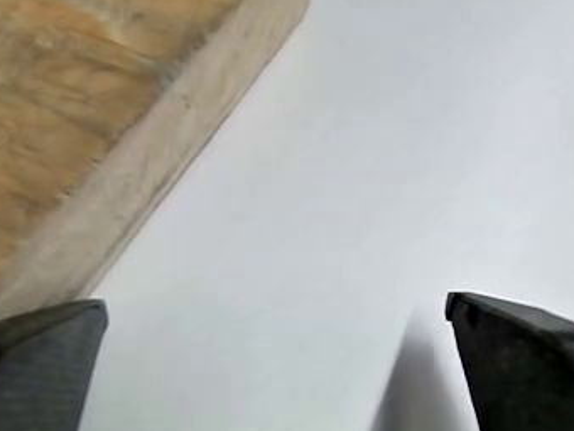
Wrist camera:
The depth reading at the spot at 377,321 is 11.3 cm.
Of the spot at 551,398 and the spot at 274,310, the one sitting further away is the spot at 274,310.
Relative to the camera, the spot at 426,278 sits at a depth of 11.9 cm.
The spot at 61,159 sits 9.8 cm from the camera.
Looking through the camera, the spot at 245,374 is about 10.4 cm away.
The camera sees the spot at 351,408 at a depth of 10.2 cm.
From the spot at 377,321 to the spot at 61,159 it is 7.3 cm.
